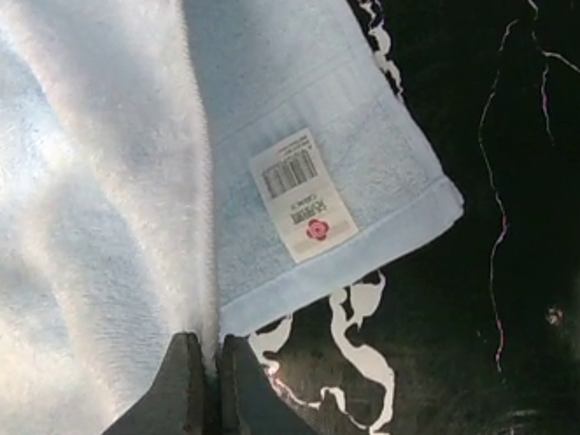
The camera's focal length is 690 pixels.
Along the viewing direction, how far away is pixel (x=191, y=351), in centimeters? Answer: 13.0 centimeters
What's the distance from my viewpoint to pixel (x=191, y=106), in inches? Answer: 7.5 inches
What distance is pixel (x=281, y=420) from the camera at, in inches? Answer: 3.7 inches
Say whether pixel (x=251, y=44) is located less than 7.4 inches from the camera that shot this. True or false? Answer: False
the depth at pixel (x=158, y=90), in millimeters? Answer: 195 millimeters
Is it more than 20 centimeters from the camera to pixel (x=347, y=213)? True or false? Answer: True
